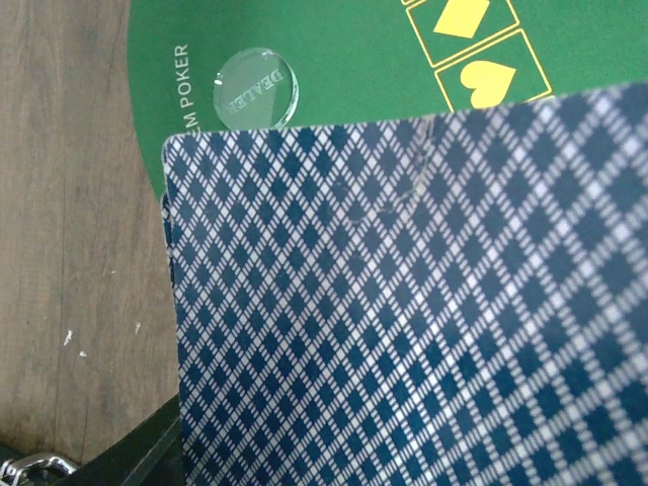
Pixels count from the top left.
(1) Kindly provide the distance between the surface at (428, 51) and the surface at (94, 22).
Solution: Estimated: 26.6 cm.
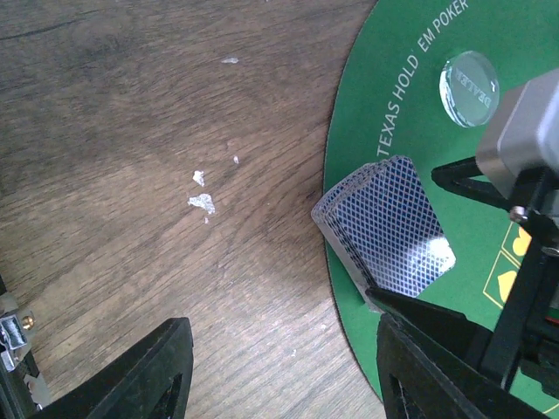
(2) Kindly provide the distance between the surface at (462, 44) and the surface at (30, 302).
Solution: Estimated: 35.0 cm.
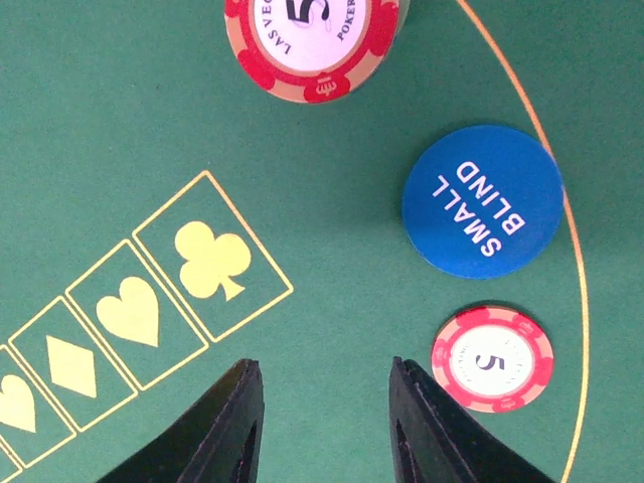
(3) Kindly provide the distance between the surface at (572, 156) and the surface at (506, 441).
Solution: Estimated: 10.3 cm.
